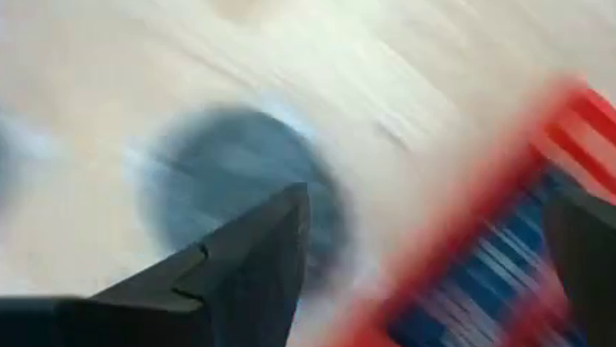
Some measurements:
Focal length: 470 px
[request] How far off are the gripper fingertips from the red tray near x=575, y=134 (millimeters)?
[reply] 161 mm
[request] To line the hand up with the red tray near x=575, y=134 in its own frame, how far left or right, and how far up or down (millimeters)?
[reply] 90 mm to the right / 35 mm down
